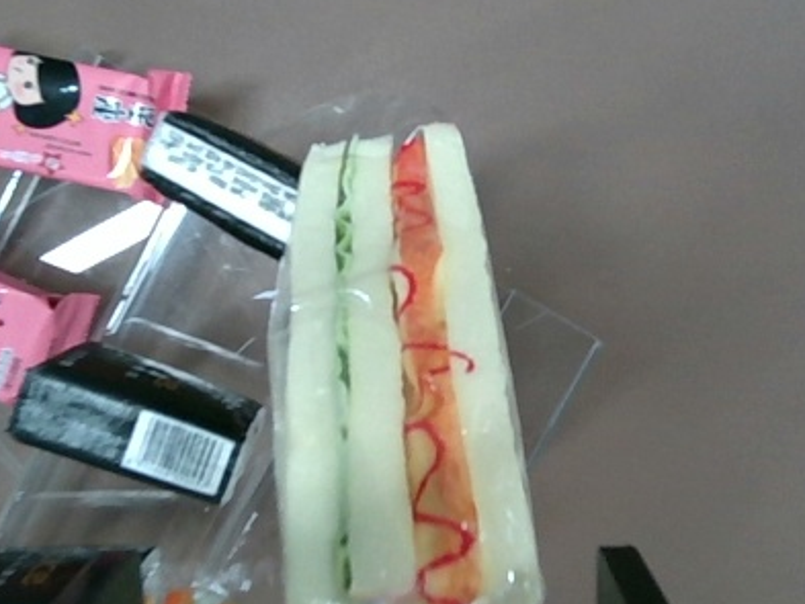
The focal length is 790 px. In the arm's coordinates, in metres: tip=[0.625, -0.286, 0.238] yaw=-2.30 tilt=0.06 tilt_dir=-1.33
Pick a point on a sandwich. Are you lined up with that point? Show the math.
Sandwich: at (404, 410)
Going straight down, the gripper lands at: (377, 553)
Offset right in the image ≈ 0.006 m
Offset up in the image ≈ 0.022 m
Image right, in the arm's axes = (cos(yaw), sin(yaw)) = (cos(-2.30), sin(-2.30)) = (-0.666, -0.746)
Image up, in the arm's axes = (-sin(yaw), cos(yaw)) = (0.746, -0.666)
Move = offset right × image right + offset up × image up = 0.006 × (-0.666, -0.746) + 0.022 × (0.746, -0.666) = (0.012, -0.019) m
Target = tip + move = (0.625, -0.286) + (0.012, -0.019) = (0.637, -0.305) m
Length of the move = √(0.012² + (-0.019)²) = 0.022 m
Lined up (within 0.02 m)? 0.022 ≥ 0.02, so no
